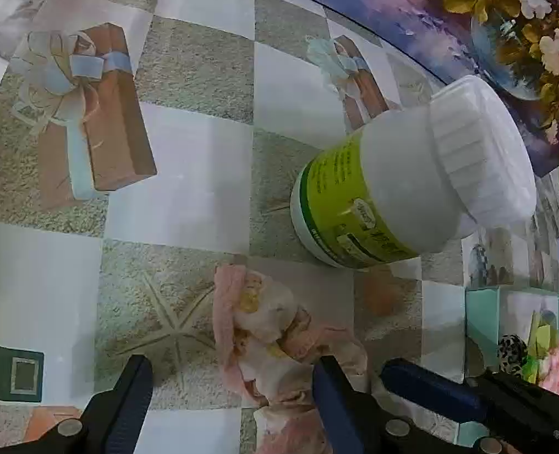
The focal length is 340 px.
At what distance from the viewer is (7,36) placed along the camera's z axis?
0.11m

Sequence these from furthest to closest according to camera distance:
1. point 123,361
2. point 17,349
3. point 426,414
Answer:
point 426,414 → point 123,361 → point 17,349

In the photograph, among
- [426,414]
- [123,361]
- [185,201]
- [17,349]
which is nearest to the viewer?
[17,349]

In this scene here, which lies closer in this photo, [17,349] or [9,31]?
[17,349]

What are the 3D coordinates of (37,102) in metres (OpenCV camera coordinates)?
(-0.095, -0.056, 0.106)

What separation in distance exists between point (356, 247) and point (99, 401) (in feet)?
0.36

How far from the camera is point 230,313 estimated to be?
11.7 cm

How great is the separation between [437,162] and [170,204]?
102mm

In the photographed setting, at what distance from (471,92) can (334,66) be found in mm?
150

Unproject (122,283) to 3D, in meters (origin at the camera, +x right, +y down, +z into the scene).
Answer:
(-0.059, 0.020, 0.116)

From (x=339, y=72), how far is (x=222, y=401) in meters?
0.21

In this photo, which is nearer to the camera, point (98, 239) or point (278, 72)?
point (98, 239)

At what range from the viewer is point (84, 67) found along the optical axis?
0.12 metres

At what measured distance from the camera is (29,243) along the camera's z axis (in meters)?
0.10

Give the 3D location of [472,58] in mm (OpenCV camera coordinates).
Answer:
(206, -181, 279)

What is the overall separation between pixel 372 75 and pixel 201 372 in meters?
0.23

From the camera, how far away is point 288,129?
178 millimetres

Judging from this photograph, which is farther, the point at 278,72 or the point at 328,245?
the point at 278,72

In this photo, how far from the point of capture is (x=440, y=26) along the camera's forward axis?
25.1 centimetres

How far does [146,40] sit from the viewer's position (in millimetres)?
148

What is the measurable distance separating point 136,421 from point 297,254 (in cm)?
10.2

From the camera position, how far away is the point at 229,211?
0.15 metres

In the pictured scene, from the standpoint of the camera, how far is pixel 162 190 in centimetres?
13.4
